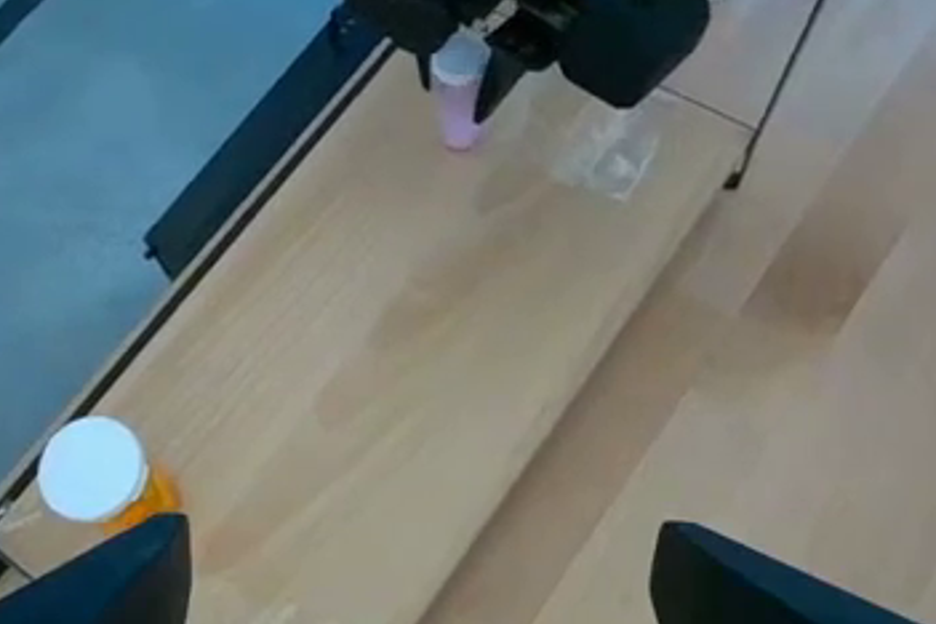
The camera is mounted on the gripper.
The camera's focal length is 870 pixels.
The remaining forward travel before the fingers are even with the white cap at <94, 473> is 9.4 in.
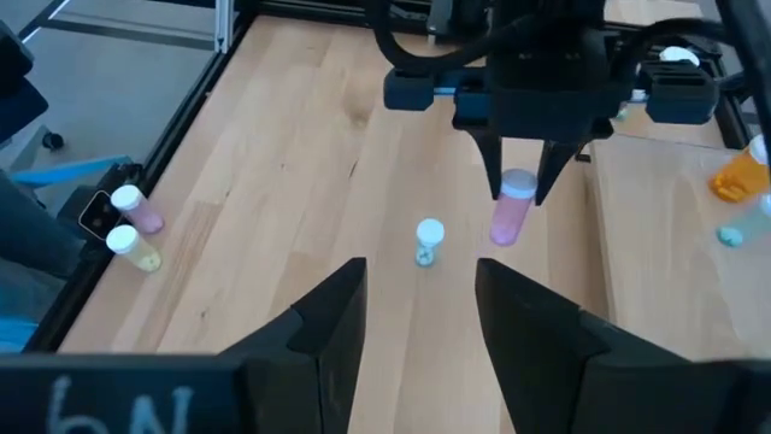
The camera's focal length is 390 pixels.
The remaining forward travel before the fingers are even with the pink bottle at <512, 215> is 6.8 in.
